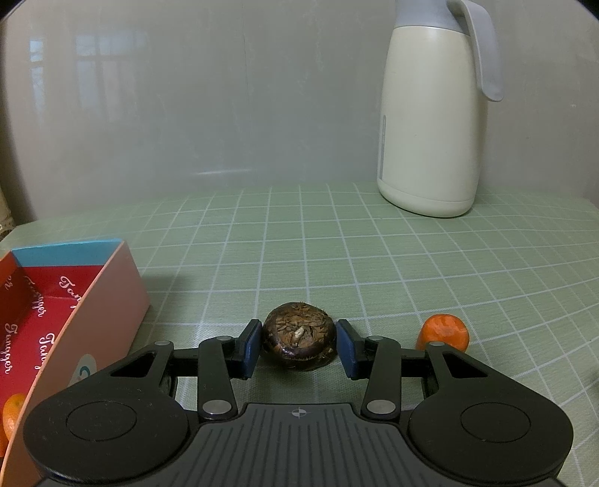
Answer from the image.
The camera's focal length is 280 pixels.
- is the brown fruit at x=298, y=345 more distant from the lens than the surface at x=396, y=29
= no
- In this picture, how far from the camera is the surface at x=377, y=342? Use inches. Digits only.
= 3.9
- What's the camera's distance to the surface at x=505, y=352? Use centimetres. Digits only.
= 14.1
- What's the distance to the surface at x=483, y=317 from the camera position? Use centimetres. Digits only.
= 16.9
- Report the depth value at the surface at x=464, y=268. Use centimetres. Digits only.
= 21.6
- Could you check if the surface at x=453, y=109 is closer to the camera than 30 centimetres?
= yes
